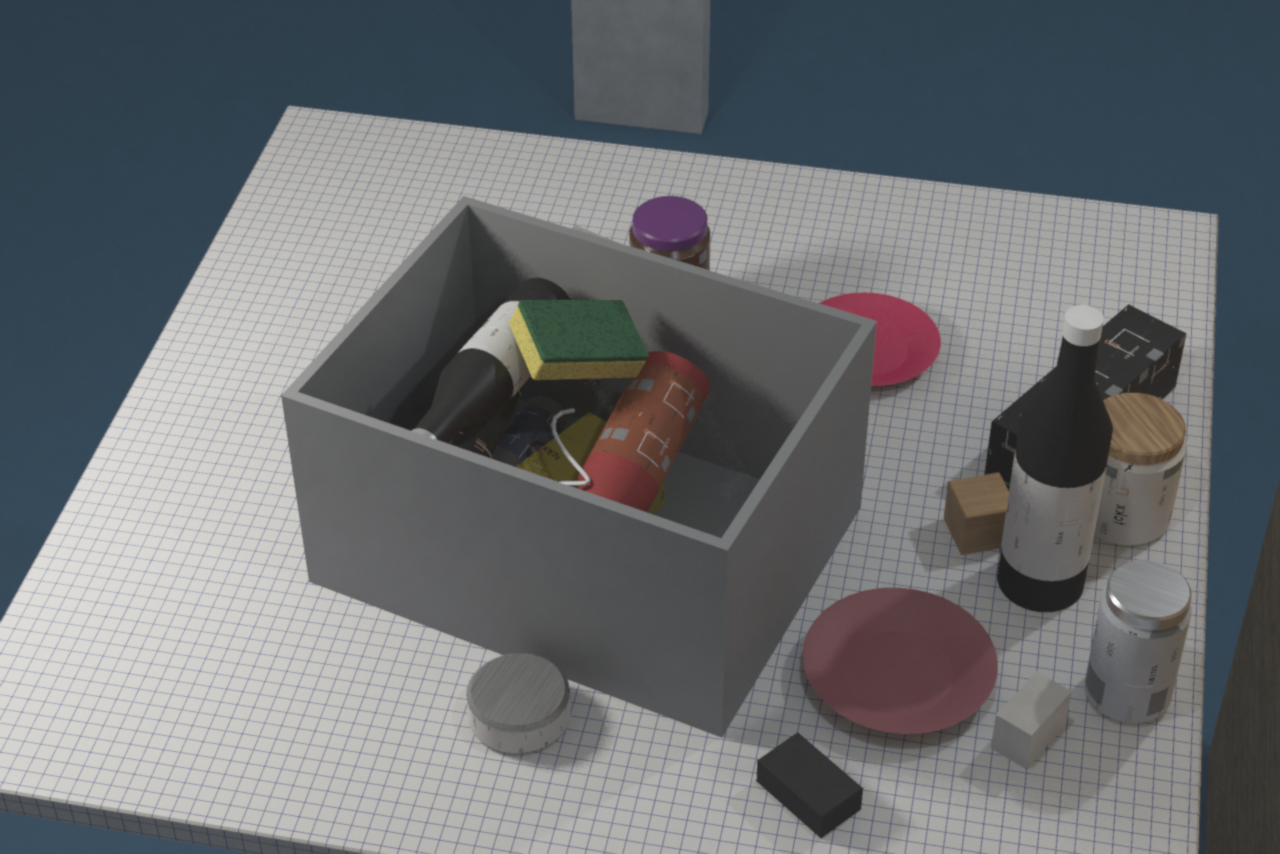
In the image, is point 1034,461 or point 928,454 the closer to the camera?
point 1034,461

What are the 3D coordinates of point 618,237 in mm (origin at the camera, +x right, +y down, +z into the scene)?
(-22, -197, 2361)

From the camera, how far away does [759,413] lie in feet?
6.682

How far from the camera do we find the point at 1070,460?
184.7 cm

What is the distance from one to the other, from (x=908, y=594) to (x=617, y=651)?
271 millimetres

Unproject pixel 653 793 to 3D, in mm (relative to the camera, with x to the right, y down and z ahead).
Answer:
(11, 294, 1827)

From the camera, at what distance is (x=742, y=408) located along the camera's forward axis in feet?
6.701

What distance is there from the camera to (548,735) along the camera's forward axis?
1.850m

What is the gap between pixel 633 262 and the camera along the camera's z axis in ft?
6.531

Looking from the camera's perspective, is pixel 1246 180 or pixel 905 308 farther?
pixel 1246 180

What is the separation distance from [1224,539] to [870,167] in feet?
3.276

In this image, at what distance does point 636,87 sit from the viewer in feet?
12.925

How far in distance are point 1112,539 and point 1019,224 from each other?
1.546 feet

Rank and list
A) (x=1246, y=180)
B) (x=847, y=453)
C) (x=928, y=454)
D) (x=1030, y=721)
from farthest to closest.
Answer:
(x=1246, y=180), (x=928, y=454), (x=847, y=453), (x=1030, y=721)

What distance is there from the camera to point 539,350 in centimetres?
191.7

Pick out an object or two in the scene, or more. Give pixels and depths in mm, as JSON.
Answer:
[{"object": "can", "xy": [518, 703], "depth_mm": 1852}, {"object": "sponge", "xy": [578, 339], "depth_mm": 1942}]

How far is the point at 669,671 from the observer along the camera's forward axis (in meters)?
1.846

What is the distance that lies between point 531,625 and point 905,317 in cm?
56.8
